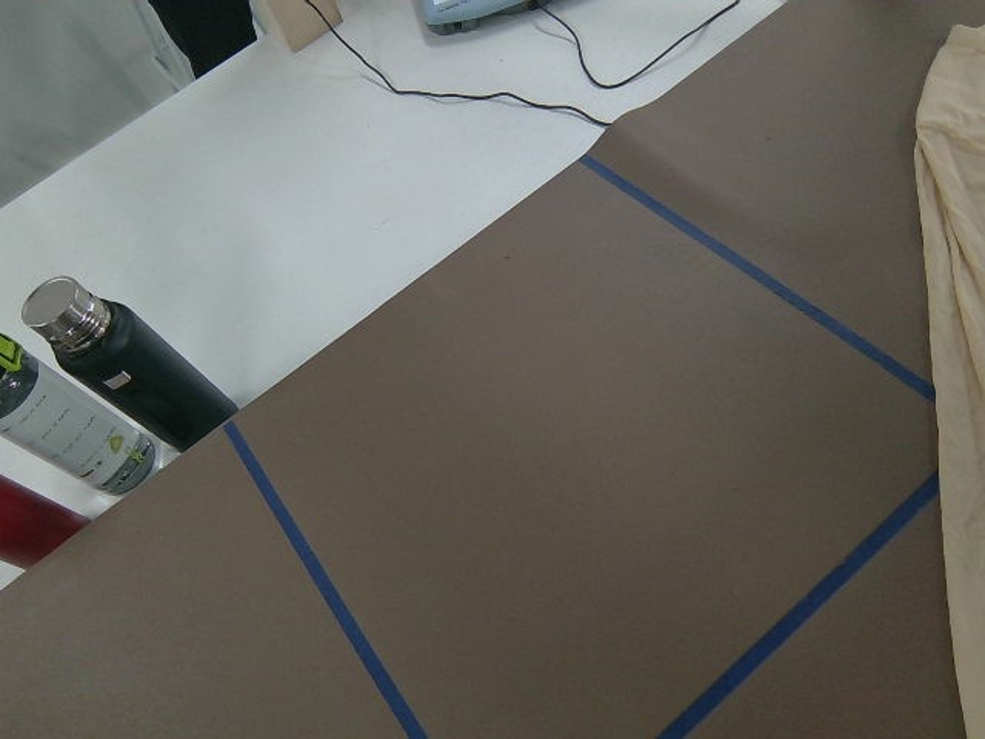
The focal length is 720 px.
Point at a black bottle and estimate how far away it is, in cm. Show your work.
Position in the image: (103, 345)
Edges: (97, 392), (152, 331)
Span in pixels = sqrt((152 - 97)^2 + (392 - 331)^2) = 82 px
Physical span ≈ 6.6 cm
Depth = focal length * physical span / span in pixels = 720 * 6.6 / 82 = 58.0 cm
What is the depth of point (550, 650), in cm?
45.3
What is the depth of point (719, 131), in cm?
65.0
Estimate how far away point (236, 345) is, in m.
0.79
